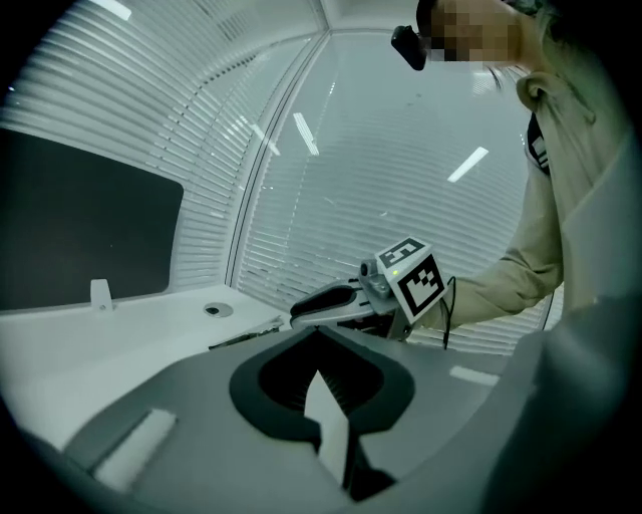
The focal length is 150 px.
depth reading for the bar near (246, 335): 227 mm.
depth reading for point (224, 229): 431 mm.
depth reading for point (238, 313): 313 mm.
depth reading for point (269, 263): 471 mm.
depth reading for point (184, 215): 294 mm.
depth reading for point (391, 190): 376 mm.
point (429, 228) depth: 348 mm.
